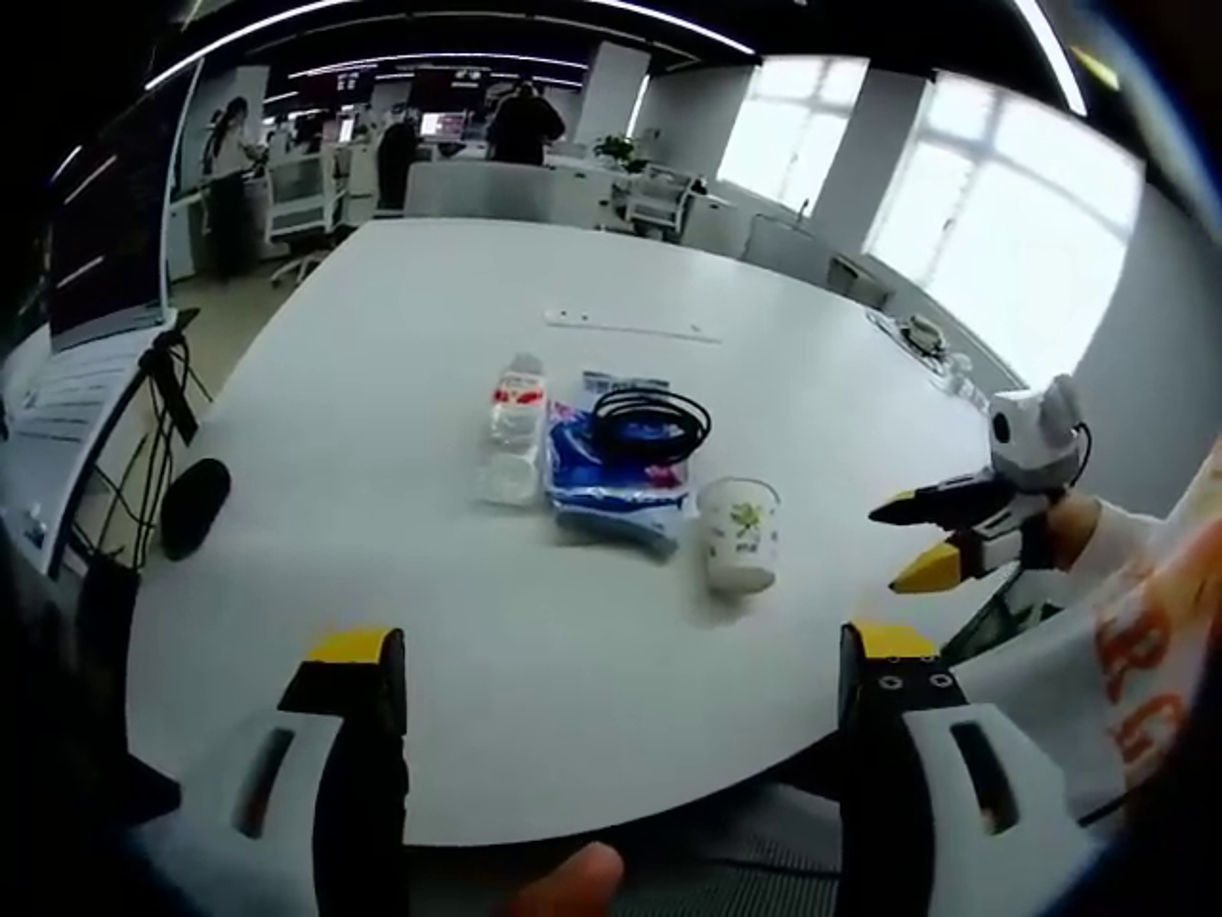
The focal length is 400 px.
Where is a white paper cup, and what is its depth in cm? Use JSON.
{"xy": [739, 537], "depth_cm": 29.1}
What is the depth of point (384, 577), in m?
0.25
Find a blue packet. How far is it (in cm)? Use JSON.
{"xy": [615, 484], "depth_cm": 34.2}
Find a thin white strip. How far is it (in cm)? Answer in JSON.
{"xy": [631, 325], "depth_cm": 60.7}
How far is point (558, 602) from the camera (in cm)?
27.4
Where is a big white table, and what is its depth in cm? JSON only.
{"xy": [384, 440], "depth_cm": 33.2}
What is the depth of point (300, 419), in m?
0.32
